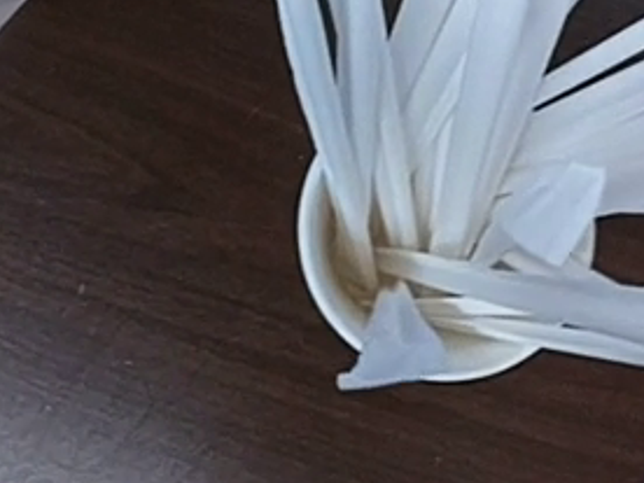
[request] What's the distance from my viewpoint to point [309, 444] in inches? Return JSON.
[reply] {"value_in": 13.1}
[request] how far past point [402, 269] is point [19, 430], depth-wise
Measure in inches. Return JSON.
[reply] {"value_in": 3.5}
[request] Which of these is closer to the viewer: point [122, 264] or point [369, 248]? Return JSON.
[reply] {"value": "point [369, 248]"}
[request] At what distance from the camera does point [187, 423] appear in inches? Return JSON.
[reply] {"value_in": 13.0}
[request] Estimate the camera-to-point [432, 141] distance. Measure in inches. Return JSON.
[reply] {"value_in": 8.0}
